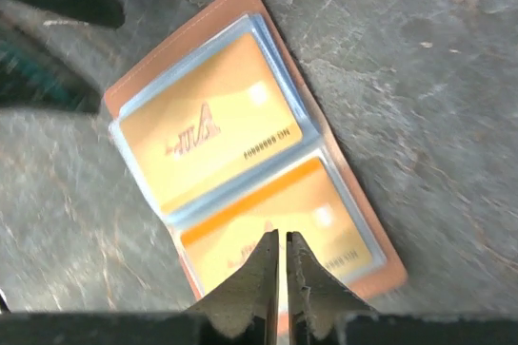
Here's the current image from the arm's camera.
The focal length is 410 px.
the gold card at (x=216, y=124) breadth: 0.053 meters
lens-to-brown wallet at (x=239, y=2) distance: 0.198 meters
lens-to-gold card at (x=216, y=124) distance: 0.194 meters
